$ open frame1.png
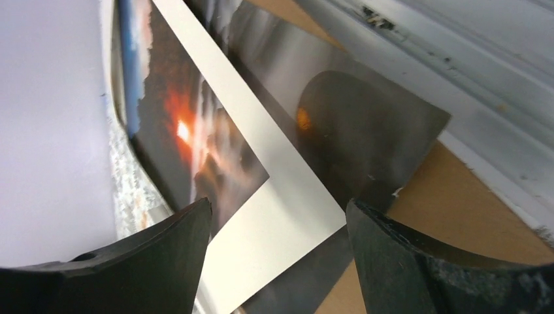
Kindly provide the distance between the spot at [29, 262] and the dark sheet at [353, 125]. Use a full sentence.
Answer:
The dark sheet at [353, 125] lies at a distance from the spot at [29, 262] of about 5.5 in.
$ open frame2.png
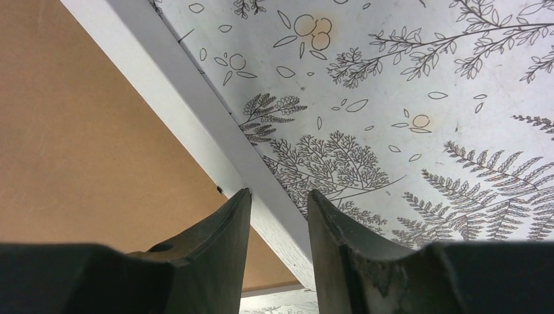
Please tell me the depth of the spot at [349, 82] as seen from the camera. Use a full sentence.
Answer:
From where the picture was taken, the spot at [349, 82] is about 5.3 in away.
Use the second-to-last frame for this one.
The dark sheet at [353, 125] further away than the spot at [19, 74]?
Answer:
No.
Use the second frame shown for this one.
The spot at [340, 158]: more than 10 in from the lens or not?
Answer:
No.
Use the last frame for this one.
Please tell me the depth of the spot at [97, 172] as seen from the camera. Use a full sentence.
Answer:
From where the picture was taken, the spot at [97, 172] is about 6.9 in away.
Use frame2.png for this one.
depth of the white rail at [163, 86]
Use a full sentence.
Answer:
In camera coordinates, the white rail at [163, 86] has a depth of 5.0 in.
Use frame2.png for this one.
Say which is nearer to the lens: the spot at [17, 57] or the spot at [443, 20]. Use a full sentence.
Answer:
For the spot at [17, 57] versus the spot at [443, 20], closer to the camera is the spot at [443, 20].
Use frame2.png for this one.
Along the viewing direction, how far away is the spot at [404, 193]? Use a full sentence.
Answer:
The distance between the lens and the spot at [404, 193] is 6.5 in.
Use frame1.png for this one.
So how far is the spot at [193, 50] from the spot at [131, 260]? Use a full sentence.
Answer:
In the real scene, the spot at [193, 50] and the spot at [131, 260] are separated by 8.6 in, point to point.
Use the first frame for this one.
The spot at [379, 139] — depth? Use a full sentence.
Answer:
The image puts the spot at [379, 139] at a depth of 5.7 in.
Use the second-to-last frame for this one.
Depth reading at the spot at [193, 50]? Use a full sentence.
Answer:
In camera coordinates, the spot at [193, 50] has a depth of 9.5 in.
